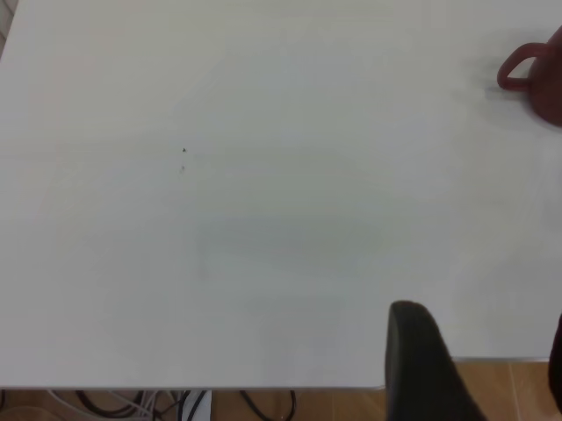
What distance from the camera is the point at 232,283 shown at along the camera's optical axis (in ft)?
1.599

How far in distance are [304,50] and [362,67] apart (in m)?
0.068

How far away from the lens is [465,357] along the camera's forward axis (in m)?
0.458

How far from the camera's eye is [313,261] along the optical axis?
49.5cm

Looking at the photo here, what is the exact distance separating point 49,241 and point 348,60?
0.360m

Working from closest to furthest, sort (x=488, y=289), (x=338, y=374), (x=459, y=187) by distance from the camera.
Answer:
1. (x=338, y=374)
2. (x=488, y=289)
3. (x=459, y=187)

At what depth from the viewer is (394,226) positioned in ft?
1.672

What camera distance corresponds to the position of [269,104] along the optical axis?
1.873ft

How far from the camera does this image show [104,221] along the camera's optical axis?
51.5 centimetres

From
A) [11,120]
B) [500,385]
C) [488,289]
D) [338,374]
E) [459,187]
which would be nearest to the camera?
[338,374]

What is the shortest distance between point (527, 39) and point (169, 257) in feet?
1.495

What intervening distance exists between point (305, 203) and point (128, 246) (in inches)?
6.74

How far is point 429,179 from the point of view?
0.531 m

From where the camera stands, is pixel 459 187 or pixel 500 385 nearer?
pixel 459 187

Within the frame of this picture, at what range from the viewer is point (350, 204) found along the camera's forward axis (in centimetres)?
52.0

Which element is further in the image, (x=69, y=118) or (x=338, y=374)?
(x=69, y=118)

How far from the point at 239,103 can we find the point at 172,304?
22.5 cm

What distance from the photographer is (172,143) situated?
0.551 metres

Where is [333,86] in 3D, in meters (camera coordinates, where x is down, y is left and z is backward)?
(-0.141, -0.050, -0.580)

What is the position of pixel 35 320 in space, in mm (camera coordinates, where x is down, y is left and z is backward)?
(91, 220, -476)

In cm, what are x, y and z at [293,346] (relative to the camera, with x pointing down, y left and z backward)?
(11.1, -0.6, -46.4)

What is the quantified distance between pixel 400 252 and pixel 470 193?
94mm
